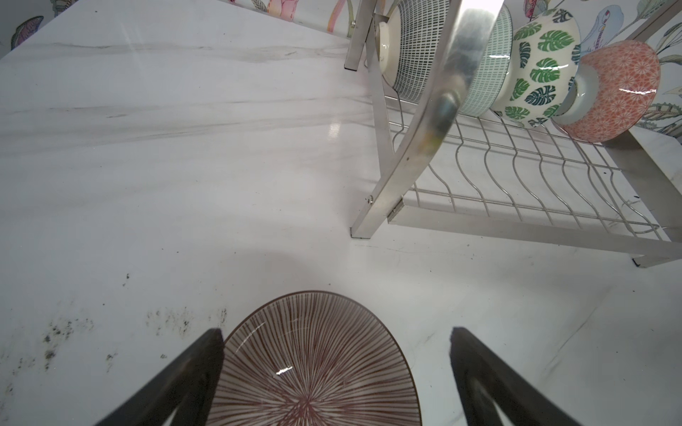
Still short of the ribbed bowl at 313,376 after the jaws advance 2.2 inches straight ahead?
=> no
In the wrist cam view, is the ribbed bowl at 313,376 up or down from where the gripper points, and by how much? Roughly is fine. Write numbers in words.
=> three inches down
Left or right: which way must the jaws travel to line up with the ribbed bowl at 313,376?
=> left
